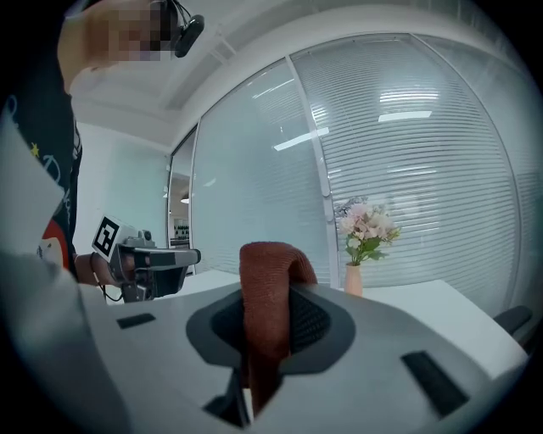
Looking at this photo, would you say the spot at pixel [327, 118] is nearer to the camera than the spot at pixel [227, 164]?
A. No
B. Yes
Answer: B.
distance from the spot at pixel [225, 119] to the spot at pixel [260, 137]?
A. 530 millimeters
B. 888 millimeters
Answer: A.
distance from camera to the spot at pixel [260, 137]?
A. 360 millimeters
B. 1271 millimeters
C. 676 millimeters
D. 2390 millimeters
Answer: C.
